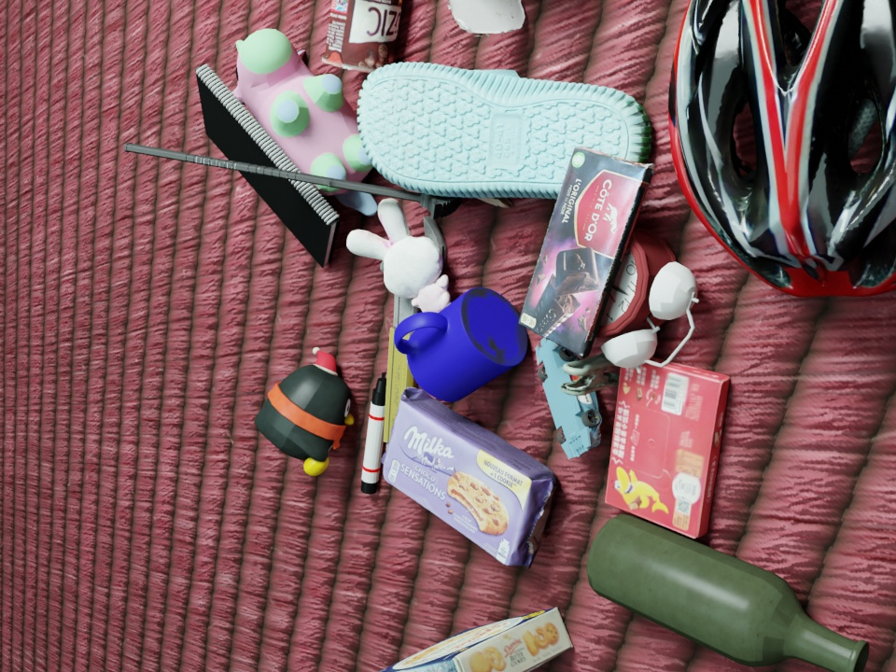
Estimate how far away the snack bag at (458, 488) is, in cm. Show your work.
Edges: (392, 430), (544, 526)
True size ≈ 17.6 cm
Apparent size = √((544 - 392)² + (526 - 430)²) = 180 px
Focal length ≈ 860 px
Depth = focal length · true size / apparent size = 860 · 17.6 / 180 = 84.1 cm
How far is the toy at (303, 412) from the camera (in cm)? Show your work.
Edges: (334, 357), (264, 436)
True size ≈ 12.0 cm
Apparent size = √((334 - 264)² + (436 - 357)²) = 106 px
Depth = focal length · true size / apparent size = 860 · 12.0 / 106 = 97.4 cm
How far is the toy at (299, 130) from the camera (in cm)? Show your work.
Edges: (236, 42), (376, 208)
True size ≈ 22.9 cm
Apparent size = √((376 - 236)² + (208 - 42)²) = 217 px
Depth = focal length · true size / apparent size = 860 · 22.9 / 217 = 90.8 cm
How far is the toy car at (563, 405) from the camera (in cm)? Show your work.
Edges: (543, 338), (580, 455)
True size ≈ 10.8 cm
Apparent size = √((580 - 543)² + (455 - 338)²) = 123 px
Depth = focal length · true size / apparent size = 860 · 10.8 / 123 = 75.5 cm
